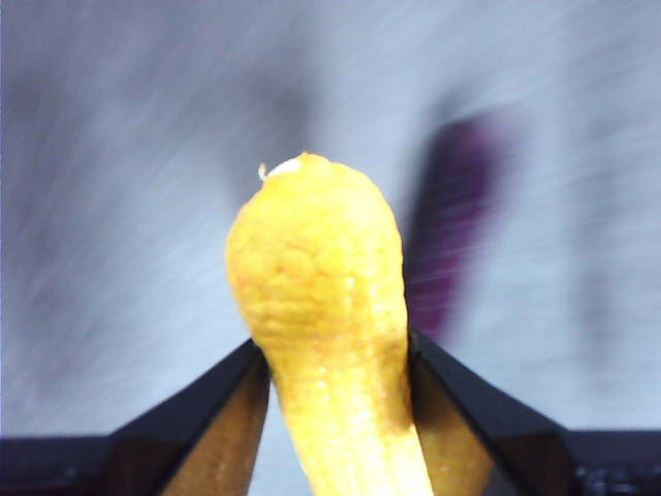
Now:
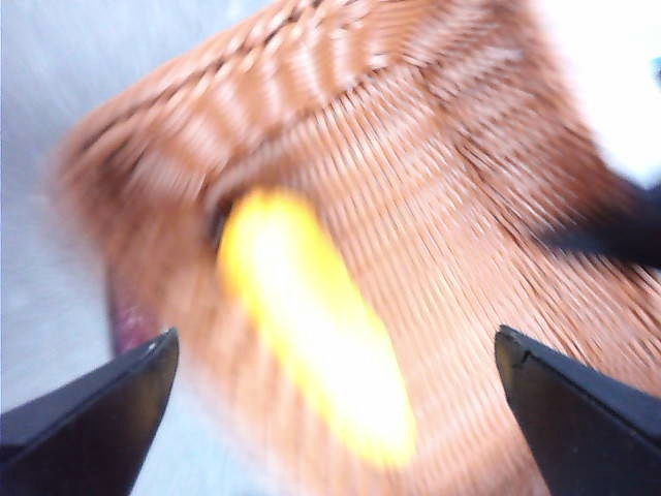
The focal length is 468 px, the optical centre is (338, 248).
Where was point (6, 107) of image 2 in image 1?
[352, 19]
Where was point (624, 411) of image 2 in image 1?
on the gripper
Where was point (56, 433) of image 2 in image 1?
on the gripper
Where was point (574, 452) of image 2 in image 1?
on the gripper
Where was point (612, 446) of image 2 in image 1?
on the gripper
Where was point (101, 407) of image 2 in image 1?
on the gripper
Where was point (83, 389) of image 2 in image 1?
on the gripper
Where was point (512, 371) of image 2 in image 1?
on the gripper
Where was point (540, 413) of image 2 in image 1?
on the gripper
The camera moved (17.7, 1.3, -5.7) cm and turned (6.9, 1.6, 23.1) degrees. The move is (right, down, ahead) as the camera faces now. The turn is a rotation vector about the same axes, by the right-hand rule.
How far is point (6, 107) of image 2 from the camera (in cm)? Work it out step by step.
In image 1: (352, 19)
Lens distortion: small
With the camera's turn undone = (352, 19) rotated by (-6.9, -1.6, -23.1) degrees = (263, 98)
Shift in x = 263 − 6 = 257 px
Pixels from centre = 263 − 338 = -75 px
Depth = (focal length × move right − pixels from centre × move ahead) / shift = (468 × 17.7 − (-75) × (-5.7)) / 257 = (8283.6 − 427.5) / 257 = 7856.1 / 257 = 30.6 cm
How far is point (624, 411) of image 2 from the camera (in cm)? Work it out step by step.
In image 1: it moves with the camera, so can't triangulate
Depth by eye ≈ 8.5 cm
